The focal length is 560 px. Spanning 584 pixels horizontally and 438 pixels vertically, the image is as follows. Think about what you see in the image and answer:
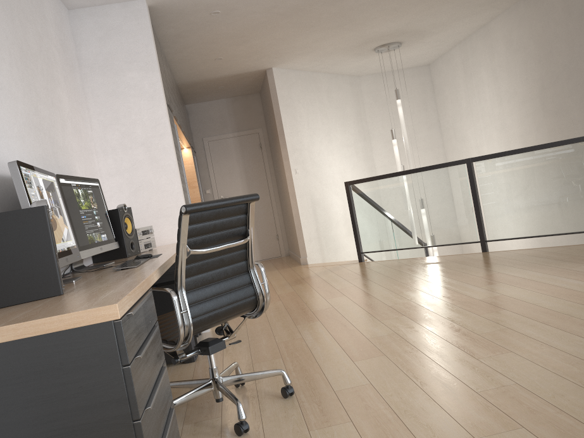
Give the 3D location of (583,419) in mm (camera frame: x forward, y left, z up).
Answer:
(1967, -1011, -696)

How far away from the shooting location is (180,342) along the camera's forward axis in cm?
232

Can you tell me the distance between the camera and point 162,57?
17.4ft

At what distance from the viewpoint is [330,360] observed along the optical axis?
10.4 ft

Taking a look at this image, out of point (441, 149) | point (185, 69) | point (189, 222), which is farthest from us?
point (441, 149)

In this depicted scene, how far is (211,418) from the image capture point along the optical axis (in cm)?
262

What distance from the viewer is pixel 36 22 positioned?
11.1ft

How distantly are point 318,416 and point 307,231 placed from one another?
209 inches

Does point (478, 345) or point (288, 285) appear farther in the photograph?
point (288, 285)

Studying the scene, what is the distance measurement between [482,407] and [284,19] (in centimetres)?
443

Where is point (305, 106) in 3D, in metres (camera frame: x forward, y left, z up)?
(8.00, -0.19, 1.62)

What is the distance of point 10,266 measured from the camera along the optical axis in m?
1.94

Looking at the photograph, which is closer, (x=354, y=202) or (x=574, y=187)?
(x=574, y=187)

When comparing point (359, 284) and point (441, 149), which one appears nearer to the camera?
point (359, 284)

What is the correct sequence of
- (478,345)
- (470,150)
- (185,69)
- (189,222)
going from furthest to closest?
(470,150) → (185,69) → (478,345) → (189,222)

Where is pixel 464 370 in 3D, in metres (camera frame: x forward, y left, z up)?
(2.64, -0.80, -0.71)

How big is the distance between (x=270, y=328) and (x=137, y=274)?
82.0 inches

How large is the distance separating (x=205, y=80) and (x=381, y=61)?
2718 millimetres

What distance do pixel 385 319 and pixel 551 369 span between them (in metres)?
1.49

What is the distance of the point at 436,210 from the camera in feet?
20.4

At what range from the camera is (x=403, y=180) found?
6.39m

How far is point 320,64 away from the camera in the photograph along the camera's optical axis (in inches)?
309

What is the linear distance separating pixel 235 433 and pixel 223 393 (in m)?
0.22
